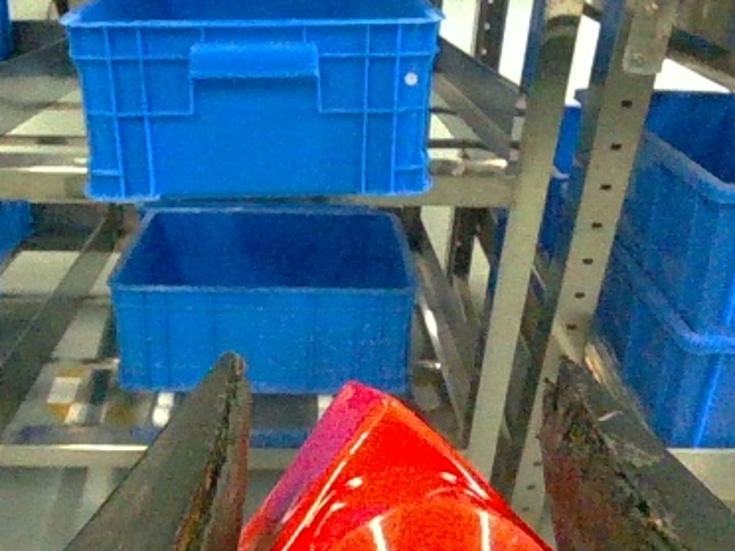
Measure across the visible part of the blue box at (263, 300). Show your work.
Real size: about 40.7 cm
Endpoints: (113, 300), (413, 300)
Size in the image = 413 - 113 = 300 px
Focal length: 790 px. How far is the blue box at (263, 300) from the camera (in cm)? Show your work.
Depth = focal length * real size / size in the image = 790 * 40.7 / 300 = 107.2 cm
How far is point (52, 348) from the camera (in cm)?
129.1
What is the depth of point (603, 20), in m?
0.799
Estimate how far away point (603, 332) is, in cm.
110.5
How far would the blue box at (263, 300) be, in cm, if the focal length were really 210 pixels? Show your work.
Depth = focal length * real size / size in the image = 210 * 40.7 / 300 = 28.5 cm
